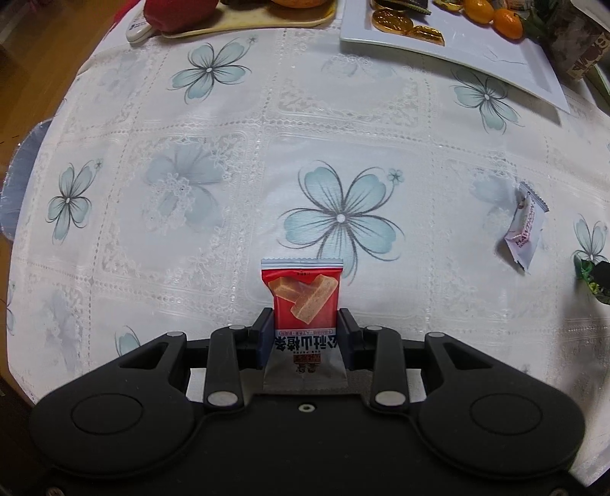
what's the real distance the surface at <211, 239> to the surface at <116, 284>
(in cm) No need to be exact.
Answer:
9 centimetres
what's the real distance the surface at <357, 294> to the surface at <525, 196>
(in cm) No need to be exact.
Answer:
15 centimetres
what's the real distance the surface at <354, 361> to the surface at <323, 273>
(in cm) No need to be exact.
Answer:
5 centimetres
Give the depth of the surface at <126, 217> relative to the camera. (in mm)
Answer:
190 millimetres
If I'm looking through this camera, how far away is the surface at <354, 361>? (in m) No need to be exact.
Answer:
0.10 metres
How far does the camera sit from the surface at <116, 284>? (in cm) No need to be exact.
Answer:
18 centimetres
